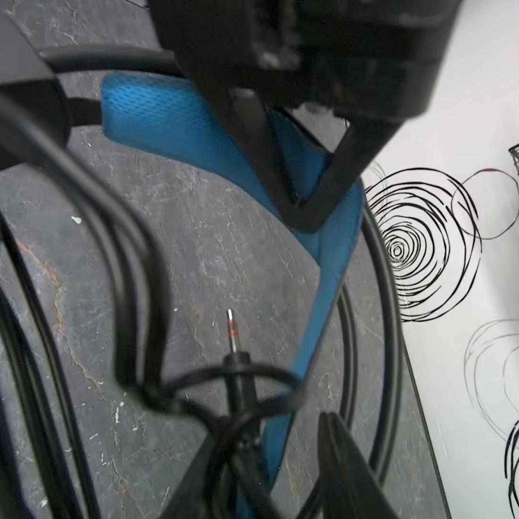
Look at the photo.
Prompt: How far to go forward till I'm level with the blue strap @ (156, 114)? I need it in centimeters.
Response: 5.2 cm in the pointing direction.

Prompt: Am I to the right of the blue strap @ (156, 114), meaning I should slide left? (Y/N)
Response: Y

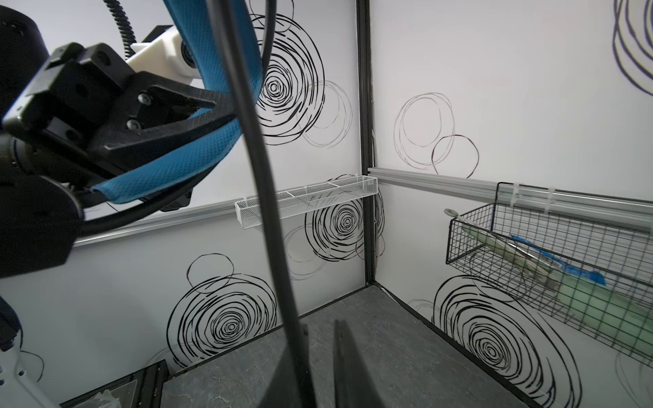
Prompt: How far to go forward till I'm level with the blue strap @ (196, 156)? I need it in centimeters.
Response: 6.6 cm in the pointing direction.

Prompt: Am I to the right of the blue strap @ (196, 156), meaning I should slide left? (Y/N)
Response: Y

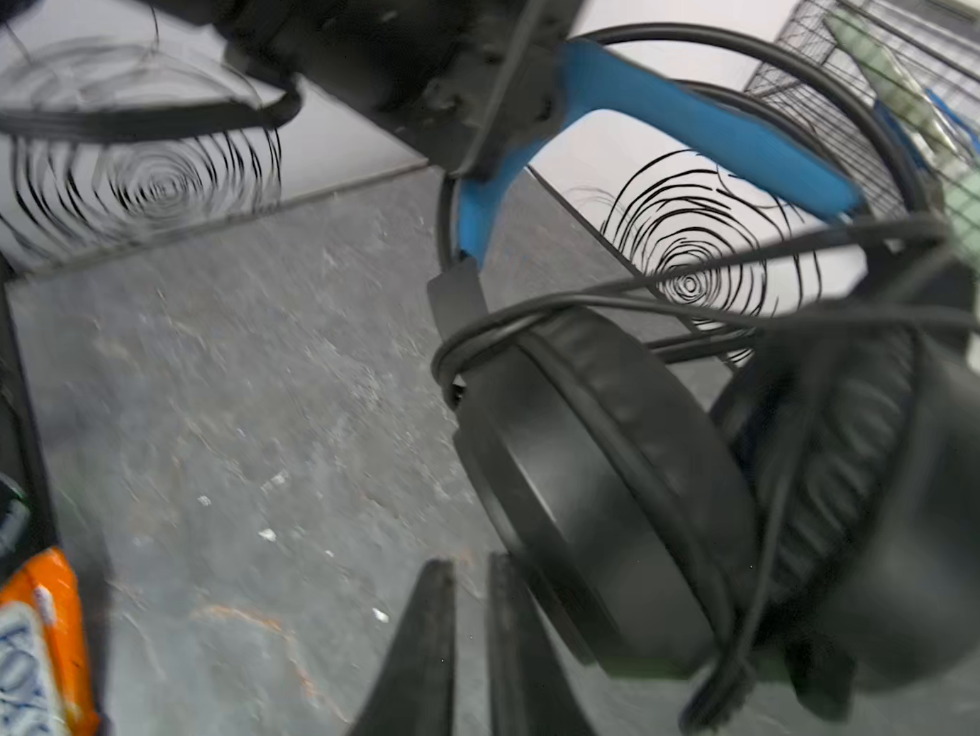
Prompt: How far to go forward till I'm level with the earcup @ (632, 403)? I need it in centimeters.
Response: 3.3 cm in the pointing direction.

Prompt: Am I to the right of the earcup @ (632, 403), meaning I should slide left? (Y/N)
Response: N

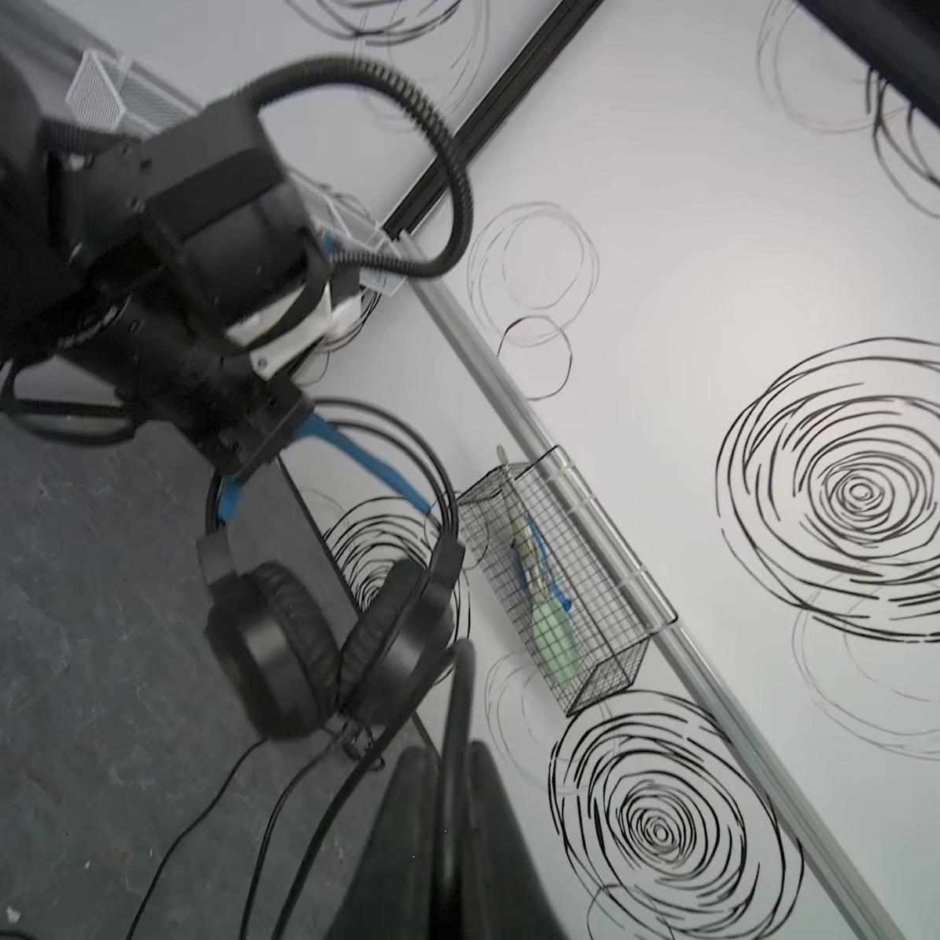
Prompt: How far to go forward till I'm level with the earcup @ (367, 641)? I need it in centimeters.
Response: 17.4 cm in the pointing direction.

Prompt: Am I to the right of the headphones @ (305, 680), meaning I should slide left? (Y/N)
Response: Y

